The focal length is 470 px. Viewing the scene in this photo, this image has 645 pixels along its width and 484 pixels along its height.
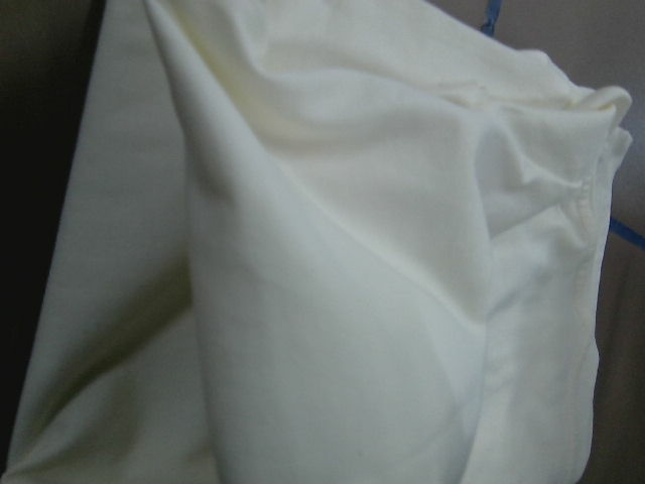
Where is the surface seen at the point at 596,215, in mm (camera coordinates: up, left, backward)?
(20, -187, -320)

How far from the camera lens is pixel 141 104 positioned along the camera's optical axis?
149 mm

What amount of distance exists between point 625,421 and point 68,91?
489 mm

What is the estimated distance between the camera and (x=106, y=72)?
14.2 centimetres

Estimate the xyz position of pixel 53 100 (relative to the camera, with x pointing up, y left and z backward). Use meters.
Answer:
(0.042, 0.078, -0.136)

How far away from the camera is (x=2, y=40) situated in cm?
12.8

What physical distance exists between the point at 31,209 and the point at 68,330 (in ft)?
0.13

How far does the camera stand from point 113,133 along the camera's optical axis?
0.14 metres

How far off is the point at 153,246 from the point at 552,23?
266 mm

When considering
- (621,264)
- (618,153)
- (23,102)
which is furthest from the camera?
(621,264)

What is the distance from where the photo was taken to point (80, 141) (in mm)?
141

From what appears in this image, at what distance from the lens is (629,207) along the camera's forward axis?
36.1 cm

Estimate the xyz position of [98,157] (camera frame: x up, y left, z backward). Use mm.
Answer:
(27, 69, -144)

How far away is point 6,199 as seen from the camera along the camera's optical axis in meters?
0.13

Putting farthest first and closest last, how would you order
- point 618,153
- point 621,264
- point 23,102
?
1. point 621,264
2. point 618,153
3. point 23,102

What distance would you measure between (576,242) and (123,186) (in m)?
0.28

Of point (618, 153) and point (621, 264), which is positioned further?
point (621, 264)

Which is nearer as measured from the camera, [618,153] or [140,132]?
[140,132]

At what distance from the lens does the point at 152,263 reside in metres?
0.16

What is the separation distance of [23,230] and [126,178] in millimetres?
32

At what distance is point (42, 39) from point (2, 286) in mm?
72

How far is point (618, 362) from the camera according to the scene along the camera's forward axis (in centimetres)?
39.3

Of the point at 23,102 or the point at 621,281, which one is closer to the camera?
the point at 23,102
